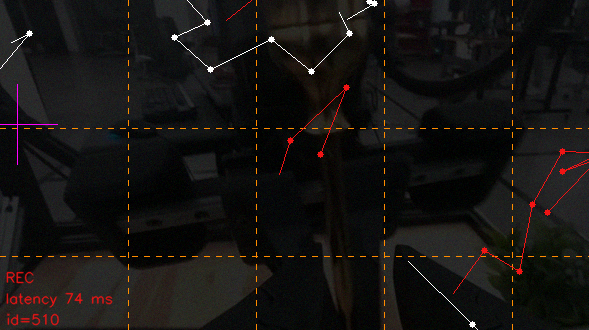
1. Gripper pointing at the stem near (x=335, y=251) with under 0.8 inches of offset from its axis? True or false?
True
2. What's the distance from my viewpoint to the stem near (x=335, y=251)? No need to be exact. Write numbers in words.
Five inches
